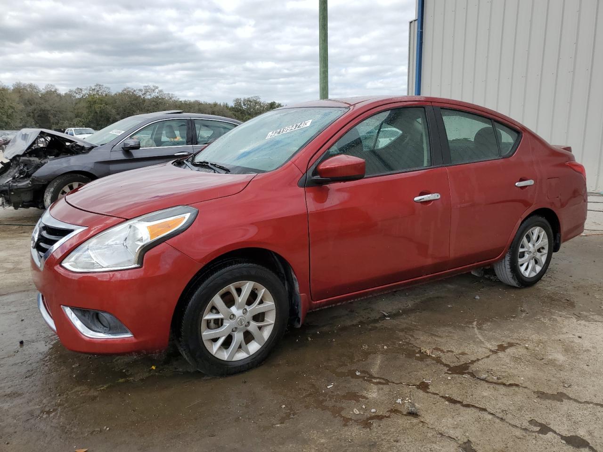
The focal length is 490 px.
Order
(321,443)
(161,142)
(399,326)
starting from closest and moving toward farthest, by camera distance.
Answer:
(321,443) → (399,326) → (161,142)

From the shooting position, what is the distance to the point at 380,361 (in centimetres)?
306

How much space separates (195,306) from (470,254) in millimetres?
2242

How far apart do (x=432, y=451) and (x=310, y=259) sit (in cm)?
125

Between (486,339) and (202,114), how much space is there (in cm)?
619

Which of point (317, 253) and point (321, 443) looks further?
point (317, 253)

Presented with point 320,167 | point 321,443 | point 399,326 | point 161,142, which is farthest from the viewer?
point 161,142

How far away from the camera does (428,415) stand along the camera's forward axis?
2.48m

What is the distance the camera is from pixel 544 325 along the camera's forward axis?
3.60 metres

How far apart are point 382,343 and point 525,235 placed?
176cm

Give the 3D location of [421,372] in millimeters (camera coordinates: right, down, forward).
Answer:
(722, 880, 2920)

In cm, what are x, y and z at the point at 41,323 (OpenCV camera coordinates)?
(-197, 74, 368)

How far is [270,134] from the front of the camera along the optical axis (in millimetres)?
3533

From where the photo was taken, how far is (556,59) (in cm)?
886

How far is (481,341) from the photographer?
335cm

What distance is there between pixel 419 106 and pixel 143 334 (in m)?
2.50

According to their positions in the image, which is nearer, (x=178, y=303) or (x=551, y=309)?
(x=178, y=303)

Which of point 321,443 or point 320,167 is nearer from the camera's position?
point 321,443

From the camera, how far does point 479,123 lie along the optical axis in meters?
3.95

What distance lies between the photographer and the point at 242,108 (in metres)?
46.1

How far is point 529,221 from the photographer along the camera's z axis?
4125 millimetres

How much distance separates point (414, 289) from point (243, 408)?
2.31 m

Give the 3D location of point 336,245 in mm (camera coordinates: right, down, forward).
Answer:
(222, 121, 3066)
